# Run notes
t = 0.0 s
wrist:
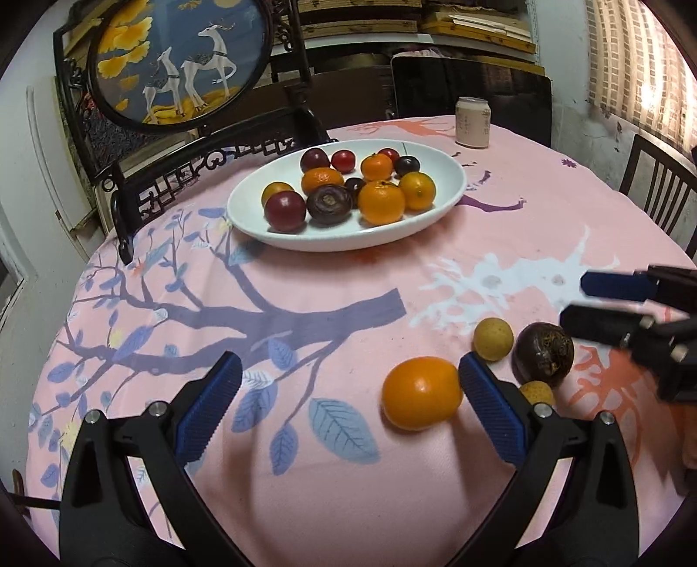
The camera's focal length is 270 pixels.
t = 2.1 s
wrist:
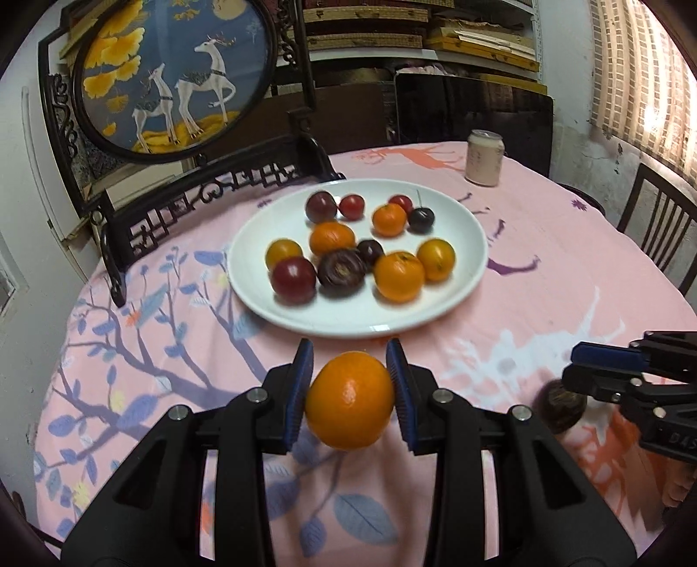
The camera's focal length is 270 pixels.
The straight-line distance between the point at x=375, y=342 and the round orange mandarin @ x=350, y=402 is 11.7cm.
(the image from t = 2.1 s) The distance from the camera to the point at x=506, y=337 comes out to 18.7cm.
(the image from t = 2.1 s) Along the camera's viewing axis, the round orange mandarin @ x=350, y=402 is 8.3cm out.
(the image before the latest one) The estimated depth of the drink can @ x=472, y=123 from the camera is 36.6cm.
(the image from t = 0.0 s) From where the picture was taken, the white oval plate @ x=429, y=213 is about 18.4cm away.
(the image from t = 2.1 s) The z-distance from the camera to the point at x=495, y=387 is 15.7cm.
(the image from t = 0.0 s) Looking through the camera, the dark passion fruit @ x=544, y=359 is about 11.2cm away.
